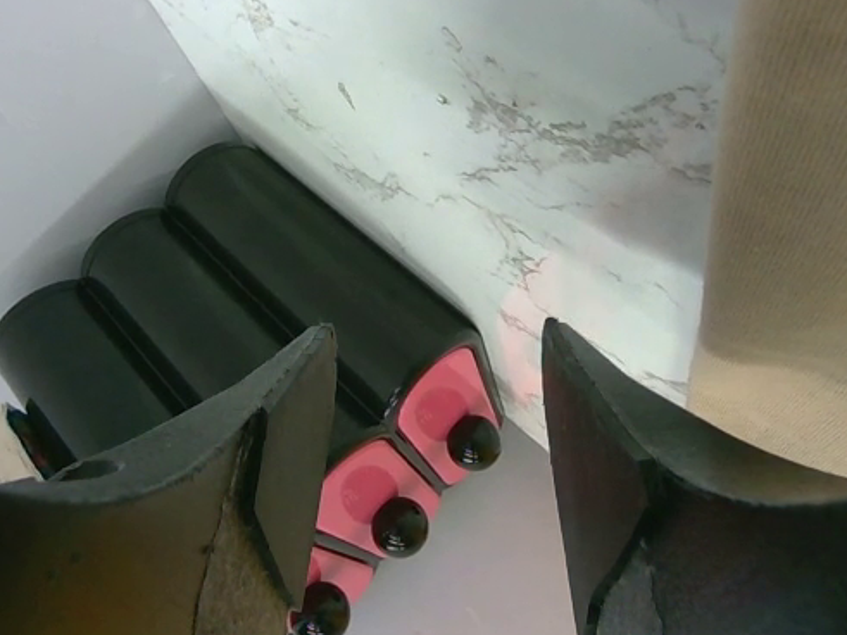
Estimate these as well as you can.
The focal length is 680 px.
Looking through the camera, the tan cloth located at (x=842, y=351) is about 11.8 cm away.
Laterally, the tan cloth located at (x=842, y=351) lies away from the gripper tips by 7.2 cm right.
